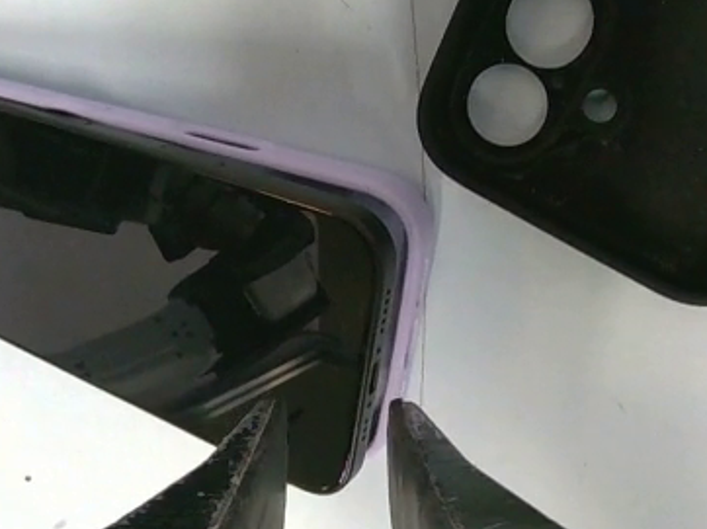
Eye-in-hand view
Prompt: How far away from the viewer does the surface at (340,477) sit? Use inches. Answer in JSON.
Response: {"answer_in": 7.6}

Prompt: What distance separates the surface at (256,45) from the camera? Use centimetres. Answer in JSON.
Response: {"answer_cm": 18.1}

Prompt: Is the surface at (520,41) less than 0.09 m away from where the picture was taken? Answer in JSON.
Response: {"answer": false}

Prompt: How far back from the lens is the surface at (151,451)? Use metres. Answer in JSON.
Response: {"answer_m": 0.242}

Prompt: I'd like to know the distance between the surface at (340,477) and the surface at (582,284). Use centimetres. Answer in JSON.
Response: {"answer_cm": 7.7}

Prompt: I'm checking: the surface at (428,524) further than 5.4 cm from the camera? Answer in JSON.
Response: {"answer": true}

